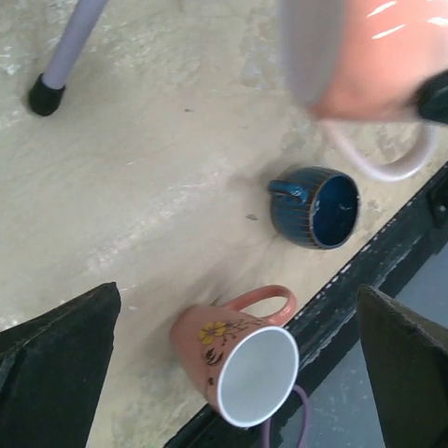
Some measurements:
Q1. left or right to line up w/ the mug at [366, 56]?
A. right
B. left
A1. A. right

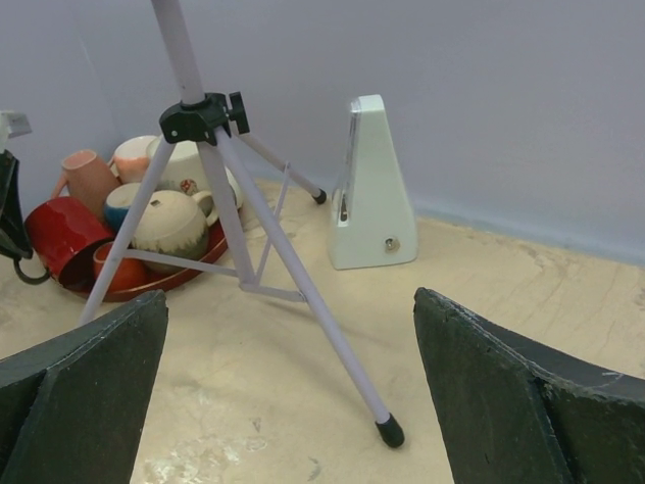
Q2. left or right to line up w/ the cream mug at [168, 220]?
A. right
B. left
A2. B. left

